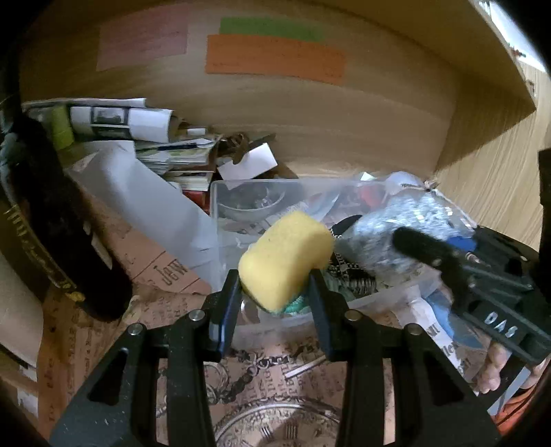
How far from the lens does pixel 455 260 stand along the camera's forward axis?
8.6 cm

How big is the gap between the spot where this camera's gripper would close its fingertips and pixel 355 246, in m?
0.069

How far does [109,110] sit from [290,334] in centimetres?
25.0

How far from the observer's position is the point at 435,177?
41.7 cm

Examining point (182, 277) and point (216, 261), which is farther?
point (182, 277)

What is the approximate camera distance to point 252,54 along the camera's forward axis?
0.223 m

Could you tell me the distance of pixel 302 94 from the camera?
277 mm

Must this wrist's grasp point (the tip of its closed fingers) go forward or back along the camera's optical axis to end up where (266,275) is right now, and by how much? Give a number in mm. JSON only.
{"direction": "back", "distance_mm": 34}

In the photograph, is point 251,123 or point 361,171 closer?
point 251,123

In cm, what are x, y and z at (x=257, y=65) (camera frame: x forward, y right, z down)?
(23.5, -2.5, -22.0)

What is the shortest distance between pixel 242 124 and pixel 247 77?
0.074m

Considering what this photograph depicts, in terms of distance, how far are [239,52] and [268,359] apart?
0.361 meters

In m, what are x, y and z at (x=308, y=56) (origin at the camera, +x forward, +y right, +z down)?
(0.236, 0.048, -0.243)

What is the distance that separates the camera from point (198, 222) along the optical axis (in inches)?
9.22

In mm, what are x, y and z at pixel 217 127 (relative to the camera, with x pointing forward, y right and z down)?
(286, -86, -141)

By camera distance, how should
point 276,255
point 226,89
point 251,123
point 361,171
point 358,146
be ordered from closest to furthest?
1. point 276,255
2. point 226,89
3. point 251,123
4. point 358,146
5. point 361,171

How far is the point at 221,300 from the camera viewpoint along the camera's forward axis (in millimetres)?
88

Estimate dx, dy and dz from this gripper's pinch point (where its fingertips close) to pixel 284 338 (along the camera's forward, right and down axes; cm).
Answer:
(3.2, 0.8, 6.6)

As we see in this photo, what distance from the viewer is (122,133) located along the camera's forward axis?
14.5cm

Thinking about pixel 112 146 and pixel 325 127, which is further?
pixel 325 127

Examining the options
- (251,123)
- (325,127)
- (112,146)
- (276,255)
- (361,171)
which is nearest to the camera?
(276,255)

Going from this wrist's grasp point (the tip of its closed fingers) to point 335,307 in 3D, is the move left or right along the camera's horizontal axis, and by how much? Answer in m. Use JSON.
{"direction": "right", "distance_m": 0.026}

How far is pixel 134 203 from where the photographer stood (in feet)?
0.549

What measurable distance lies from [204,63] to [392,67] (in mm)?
308

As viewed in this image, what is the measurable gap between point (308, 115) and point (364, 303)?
0.924 feet

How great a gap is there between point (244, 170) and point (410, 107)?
0.346 meters

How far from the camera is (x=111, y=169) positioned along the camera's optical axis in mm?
146
